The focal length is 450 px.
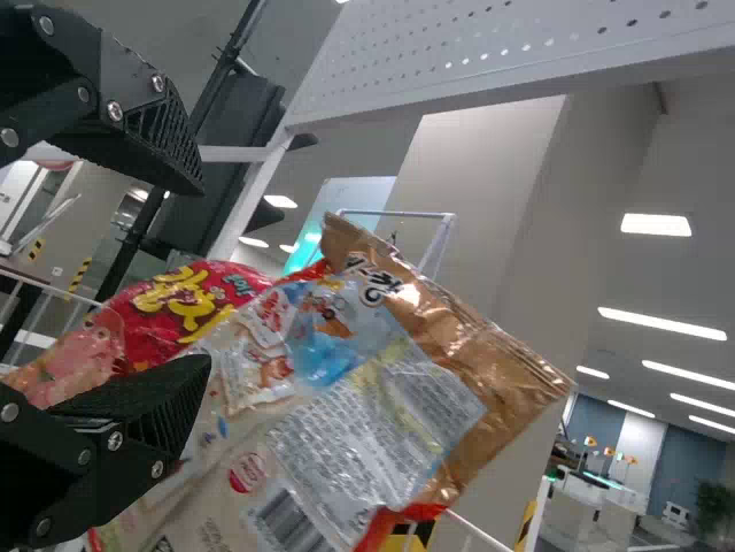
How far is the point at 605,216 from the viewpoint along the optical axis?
1850 mm

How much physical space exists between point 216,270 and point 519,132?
4.934 feet

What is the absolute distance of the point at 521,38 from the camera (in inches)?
11.91

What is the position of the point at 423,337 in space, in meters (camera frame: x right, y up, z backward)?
(0.024, -0.031, -0.215)

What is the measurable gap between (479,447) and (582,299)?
1802 millimetres

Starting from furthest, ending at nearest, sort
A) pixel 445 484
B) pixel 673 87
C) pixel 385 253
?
pixel 673 87, pixel 385 253, pixel 445 484

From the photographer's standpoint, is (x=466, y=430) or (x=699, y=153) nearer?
(x=466, y=430)

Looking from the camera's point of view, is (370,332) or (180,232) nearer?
(370,332)

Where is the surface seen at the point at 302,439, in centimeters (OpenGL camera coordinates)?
(-2.9, -6.9, -18.8)

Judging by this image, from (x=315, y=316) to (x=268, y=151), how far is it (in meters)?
0.307

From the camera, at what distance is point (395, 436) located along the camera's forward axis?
19.1cm

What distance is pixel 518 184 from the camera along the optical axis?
152.0 cm

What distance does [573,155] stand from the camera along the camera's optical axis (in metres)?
1.618

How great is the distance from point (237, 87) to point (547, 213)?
4.089ft

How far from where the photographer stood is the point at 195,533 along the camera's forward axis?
6.94 inches

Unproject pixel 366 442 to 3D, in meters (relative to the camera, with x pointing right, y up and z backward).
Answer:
(-0.002, -0.070, -0.188)

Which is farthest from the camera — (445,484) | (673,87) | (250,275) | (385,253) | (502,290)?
(673,87)

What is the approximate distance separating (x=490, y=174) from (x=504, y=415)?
5.030 ft

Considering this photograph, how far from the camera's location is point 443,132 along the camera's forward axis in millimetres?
1879

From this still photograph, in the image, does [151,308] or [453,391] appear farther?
[151,308]

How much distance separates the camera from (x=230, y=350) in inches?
8.76

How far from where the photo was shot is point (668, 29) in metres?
0.233

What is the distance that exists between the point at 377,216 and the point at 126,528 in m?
1.746
